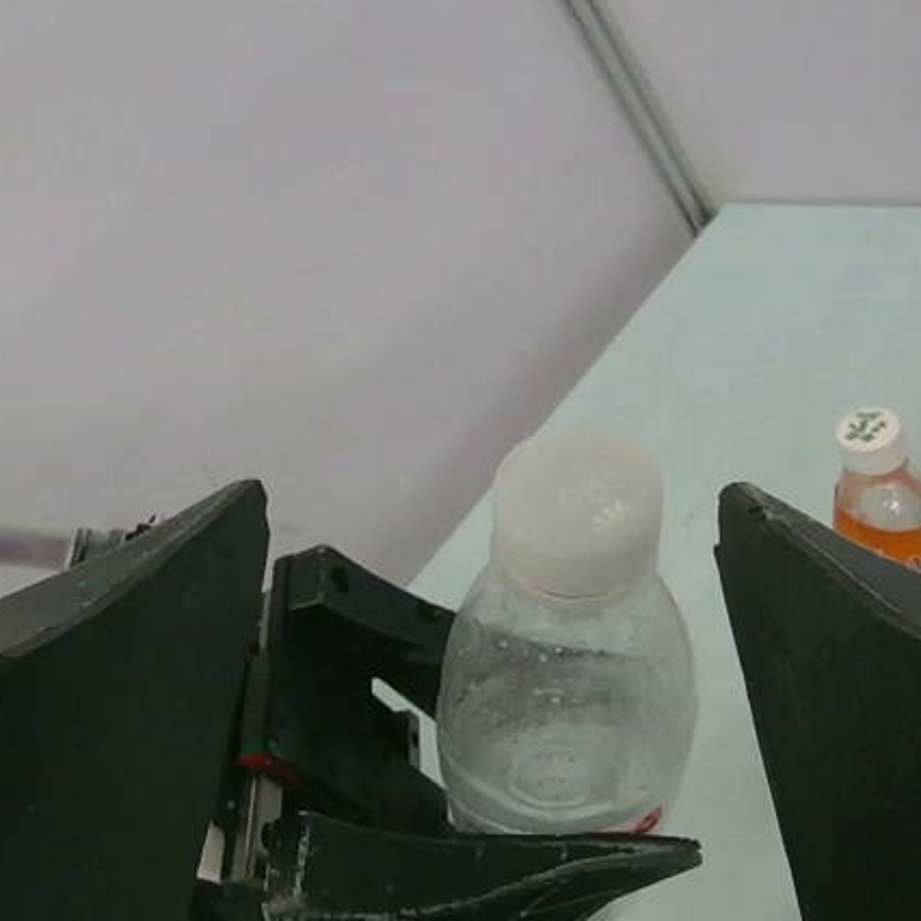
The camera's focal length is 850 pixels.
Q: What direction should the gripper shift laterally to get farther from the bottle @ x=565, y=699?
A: Left
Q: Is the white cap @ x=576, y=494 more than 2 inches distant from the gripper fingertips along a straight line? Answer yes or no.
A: No
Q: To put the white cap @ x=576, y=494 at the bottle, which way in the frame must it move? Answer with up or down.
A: Down
